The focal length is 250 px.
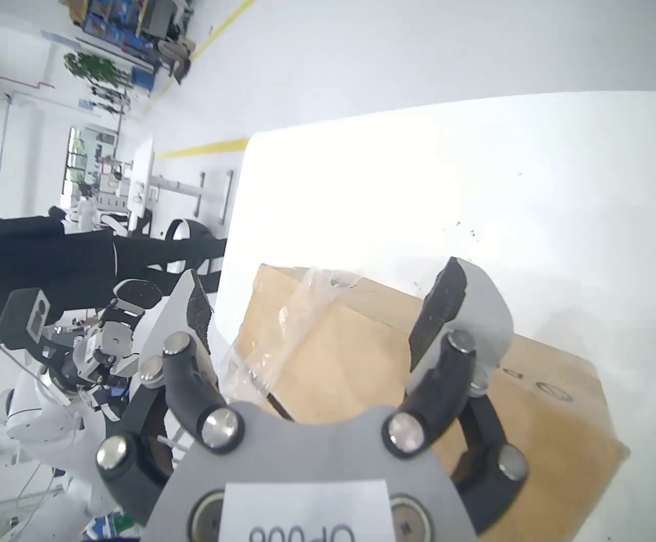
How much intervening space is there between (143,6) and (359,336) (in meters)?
5.568

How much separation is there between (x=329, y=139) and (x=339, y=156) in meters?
0.046

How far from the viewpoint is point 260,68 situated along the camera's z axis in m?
1.883

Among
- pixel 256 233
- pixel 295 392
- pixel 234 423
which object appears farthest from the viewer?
pixel 256 233

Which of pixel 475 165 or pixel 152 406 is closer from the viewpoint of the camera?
pixel 152 406

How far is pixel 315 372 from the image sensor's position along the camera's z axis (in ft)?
0.668

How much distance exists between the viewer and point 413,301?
27.1cm

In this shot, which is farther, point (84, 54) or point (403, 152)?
point (84, 54)

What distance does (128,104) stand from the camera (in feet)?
16.984

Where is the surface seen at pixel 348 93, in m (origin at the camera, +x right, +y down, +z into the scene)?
(0.156, -0.883, 1.248)

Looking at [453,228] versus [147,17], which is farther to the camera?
[147,17]

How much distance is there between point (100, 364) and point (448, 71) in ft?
4.315

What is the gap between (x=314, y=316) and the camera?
21.2cm

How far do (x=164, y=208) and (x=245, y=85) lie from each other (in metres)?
2.268

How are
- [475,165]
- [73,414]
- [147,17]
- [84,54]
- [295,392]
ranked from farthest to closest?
1. [84,54]
2. [147,17]
3. [73,414]
4. [475,165]
5. [295,392]

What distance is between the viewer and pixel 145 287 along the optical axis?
352mm

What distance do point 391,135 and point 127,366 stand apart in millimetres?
464

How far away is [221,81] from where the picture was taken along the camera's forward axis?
2401 mm

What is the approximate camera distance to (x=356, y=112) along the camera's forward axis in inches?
47.64

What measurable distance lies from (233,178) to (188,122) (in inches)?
65.35

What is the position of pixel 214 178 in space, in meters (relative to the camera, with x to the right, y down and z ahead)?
(-1.006, -0.802, 2.346)

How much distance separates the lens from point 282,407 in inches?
9.05

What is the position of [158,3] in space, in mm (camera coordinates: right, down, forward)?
(-2401, -3894, 3284)
